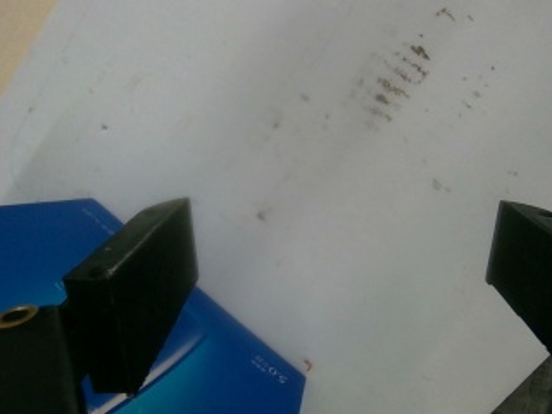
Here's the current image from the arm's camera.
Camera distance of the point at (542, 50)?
26.3 cm
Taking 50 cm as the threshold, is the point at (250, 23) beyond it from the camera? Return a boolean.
false
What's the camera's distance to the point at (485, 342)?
29.6 cm
